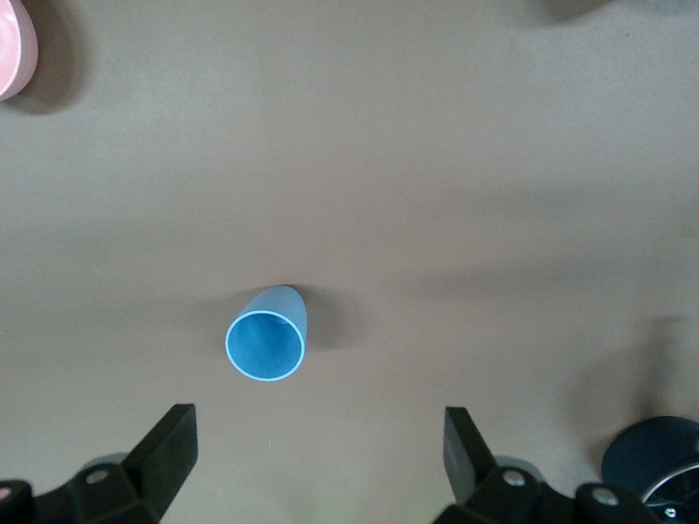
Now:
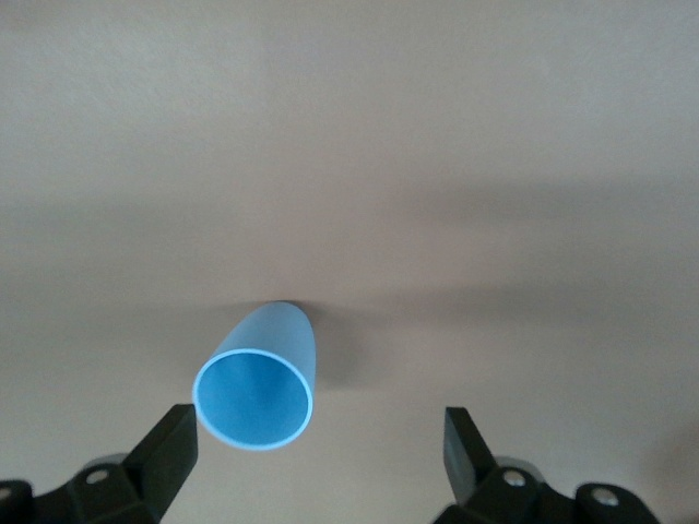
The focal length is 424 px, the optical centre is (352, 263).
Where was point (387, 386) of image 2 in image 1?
[362, 347]
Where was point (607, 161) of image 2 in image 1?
[505, 176]
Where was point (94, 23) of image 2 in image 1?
[148, 100]
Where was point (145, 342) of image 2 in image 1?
[184, 320]
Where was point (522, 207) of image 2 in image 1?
[448, 211]
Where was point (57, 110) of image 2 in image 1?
[122, 158]
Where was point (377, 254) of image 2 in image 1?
[348, 249]
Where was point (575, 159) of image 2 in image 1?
[482, 176]
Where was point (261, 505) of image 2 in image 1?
[273, 446]
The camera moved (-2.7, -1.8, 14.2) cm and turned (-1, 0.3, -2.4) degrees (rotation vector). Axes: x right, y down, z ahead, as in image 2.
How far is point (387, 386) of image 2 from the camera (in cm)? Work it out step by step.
In image 1: (362, 347)
Lens distortion: small
Corrected for the turn = (362, 347) rotated by (1, -0.3, 2.4) degrees = (356, 340)
Parallax in y = 340 − 386 = -46 px
Pixels from centre = 340 − 263 = 77 px
Depth = (focal length × move down − pixels from centre × move ahead) ÷ parallax = (424 × (-1.8) − 77 × 14.2) ÷ (-46) = (-763.2 − 1093.4) ÷ (-46) = -1856.6 ÷ (-46) = 40.4 cm
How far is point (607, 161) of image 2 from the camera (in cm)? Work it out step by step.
In image 1: (505, 176)
Lens distortion: small
Corrected for the turn = (505, 176) rotated by (1, -0.3, 2.4) degrees = (507, 175)
Parallax in x = 507 − 607 = -100 px
Pixels from centre = 507 − 352 = 155 px
Depth = (focal length × move right − pixels from centre × move ahead) ÷ parallax = (424 × (-2.7) − 155 × 14.2) ÷ (-100) = (-1144.8 − 2201) ÷ (-100) = -3345.8 ÷ (-100) = 33.5 cm
